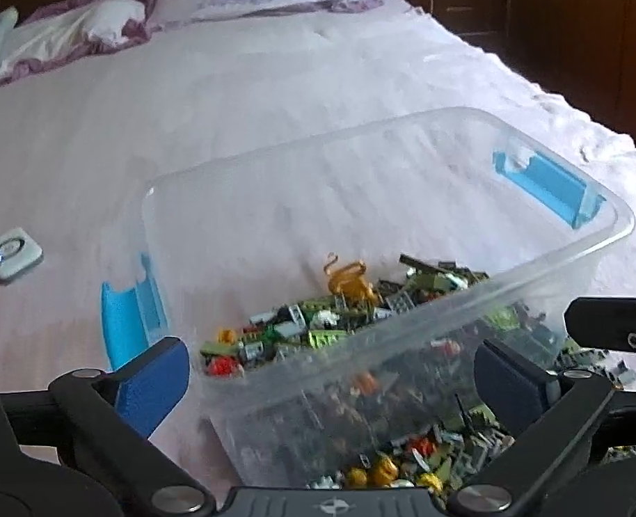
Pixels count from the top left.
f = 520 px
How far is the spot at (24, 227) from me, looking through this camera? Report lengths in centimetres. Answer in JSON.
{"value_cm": 58}
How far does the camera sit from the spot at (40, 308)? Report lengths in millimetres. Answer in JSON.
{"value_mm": 457}
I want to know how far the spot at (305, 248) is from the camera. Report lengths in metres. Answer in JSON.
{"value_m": 0.50}
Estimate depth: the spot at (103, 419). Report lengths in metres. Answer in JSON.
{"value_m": 0.08}
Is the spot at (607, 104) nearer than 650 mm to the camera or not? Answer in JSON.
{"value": false}
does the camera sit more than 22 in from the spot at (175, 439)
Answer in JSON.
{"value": false}
